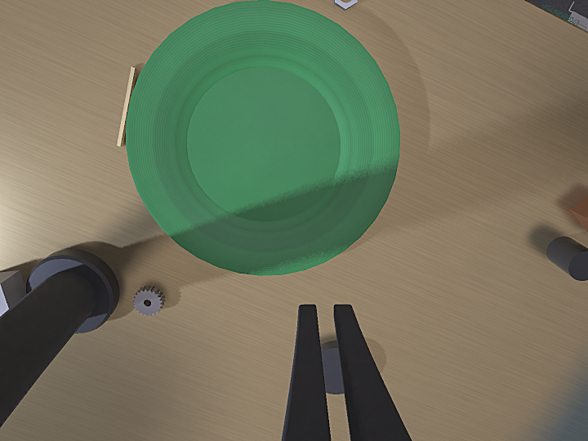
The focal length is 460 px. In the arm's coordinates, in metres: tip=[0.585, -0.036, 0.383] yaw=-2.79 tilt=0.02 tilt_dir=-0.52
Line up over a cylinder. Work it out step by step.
Cylinder: pixel (569, 257)
Spot straight below the gripper: (308, 158)
Gap right in the picture ≈ 0.246 m
Gap up in the picture ≈ -0.089 m
Picture right, in the arm's axes = (cos(yaw), sin(yaw)) = (cos(-2.79), sin(-2.79)) = (-0.939, -0.344)
Picture up, in the arm's axes = (-sin(yaw), cos(yaw)) = (0.344, -0.939)
Move = gap right × picture right + gap up × picture up = 0.246 × (-0.939, -0.344) + (-0.089) × (0.344, -0.939) = (-0.262, -0.001) m
Goal = tip + move = (0.585, -0.036) + (-0.262, -0.001) = (0.323, -0.037) m
Distance to move = √((-0.262)² + (-0.001)²) = 0.262 m
Lined up to begin with (within 0.02 m)? 0.262 ≥ 0.02, so no
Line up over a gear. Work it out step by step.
Gear: pixel (148, 305)
Spot straight below the gripper: (308, 158)
Gap right in the picture ≈ -0.169 m
Gap up in the picture ≈ -0.154 m
Picture right, in the arm's axes = (cos(yaw), sin(yaw)) = (cos(-2.79), sin(-2.79)) = (-0.939, -0.344)
Picture up, in the arm's axes = (-sin(yaw), cos(yaw)) = (0.344, -0.939)
Move = gap right × picture right + gap up × picture up = -0.169 × (-0.939, -0.344) + (-0.154) × (0.344, -0.939) = (0.106, 0.203) m
Goal = tip + move = (0.585, -0.036) + (0.106, 0.203) = (0.691, 0.167) m
Distance to move = √(0.106² + 0.203²) = 0.229 m
Lined up to begin with (within 0.02 m)? 0.229 ≥ 0.02, so no
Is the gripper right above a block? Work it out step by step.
Block: pixel (11, 289)
Spot straight below the gripper: (308, 158)
Gap right in the picture ≈ -0.303 m
Gap up in the picture ≈ -0.129 m
Picture right, in the arm's axes = (cos(yaw), sin(yaw)) = (cos(-2.79), sin(-2.79)) = (-0.939, -0.344)
Picture up, in the arm's axes = (-sin(yaw), cos(yaw)) = (0.344, -0.939)
Move = gap right × picture right + gap up × picture up = -0.303 × (-0.939, -0.344) + (-0.129) × (0.344, -0.939) = (0.240, 0.225) m
Goal = tip + move = (0.585, -0.036) + (0.240, 0.225) = (0.825, 0.189) m
Distance to move = √(0.240² + 0.225²) = 0.329 m
Lined up (within 0.02 m)? 0.329 ≥ 0.02, so no
